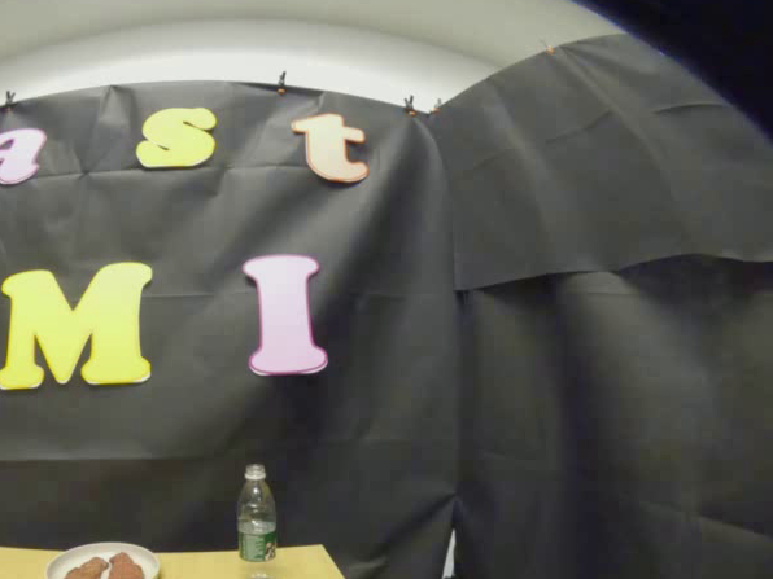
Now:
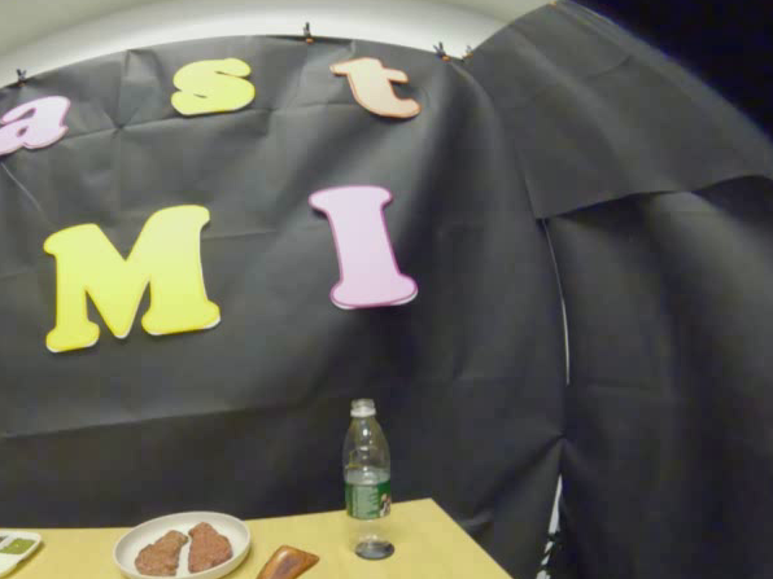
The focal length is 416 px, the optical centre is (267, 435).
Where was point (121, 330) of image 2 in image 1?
[62, 377]
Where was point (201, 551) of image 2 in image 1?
[118, 576]
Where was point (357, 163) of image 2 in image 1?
[296, 229]
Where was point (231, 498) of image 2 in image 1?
[146, 533]
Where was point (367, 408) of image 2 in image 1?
[259, 473]
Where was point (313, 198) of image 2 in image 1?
[246, 265]
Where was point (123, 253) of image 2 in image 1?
[71, 303]
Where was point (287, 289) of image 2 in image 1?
[211, 352]
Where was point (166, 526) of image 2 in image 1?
[91, 553]
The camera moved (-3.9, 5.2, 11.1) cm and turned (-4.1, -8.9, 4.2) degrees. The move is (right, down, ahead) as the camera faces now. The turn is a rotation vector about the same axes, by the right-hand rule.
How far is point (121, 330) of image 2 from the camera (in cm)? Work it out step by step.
Match in image 1: (62, 377)
Lens distortion: too large to triangulate
Estimated depth ~ 75.7 cm
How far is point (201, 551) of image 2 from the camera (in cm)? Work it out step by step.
Match in image 1: (118, 576)
Lens distortion: too large to triangulate
Estimated depth ~ 57.2 cm
